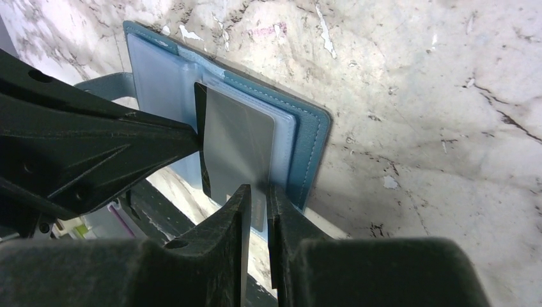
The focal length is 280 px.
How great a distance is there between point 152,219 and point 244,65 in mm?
277

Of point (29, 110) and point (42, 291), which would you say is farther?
point (29, 110)

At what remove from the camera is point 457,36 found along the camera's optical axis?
0.254 ft

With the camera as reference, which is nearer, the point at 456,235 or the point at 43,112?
the point at 456,235

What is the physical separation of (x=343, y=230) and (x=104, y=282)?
0.12 meters

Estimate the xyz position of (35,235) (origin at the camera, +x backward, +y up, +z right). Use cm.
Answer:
(-14.1, -4.1, -12.3)

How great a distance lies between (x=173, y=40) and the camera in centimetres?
16.5

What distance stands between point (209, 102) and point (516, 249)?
0.14 m

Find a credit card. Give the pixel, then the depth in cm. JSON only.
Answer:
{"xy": [238, 141], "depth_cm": 14.8}

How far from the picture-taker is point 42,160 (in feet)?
0.43

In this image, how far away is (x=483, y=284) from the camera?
0.10 m

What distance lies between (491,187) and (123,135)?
0.510ft

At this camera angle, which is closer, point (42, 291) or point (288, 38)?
point (42, 291)

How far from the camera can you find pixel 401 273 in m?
0.03

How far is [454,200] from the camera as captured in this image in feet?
0.32

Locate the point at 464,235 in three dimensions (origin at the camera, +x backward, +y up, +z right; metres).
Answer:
(-0.100, -0.029, 0.070)

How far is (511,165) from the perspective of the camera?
0.08 m

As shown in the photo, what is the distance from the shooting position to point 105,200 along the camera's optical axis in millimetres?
159
